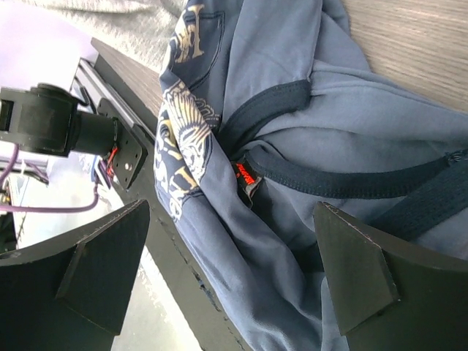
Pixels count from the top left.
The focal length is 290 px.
### Is the TCP nearer the fabric seen at (x=244, y=56) or the grey garment seen at (x=137, y=27)?
fabric

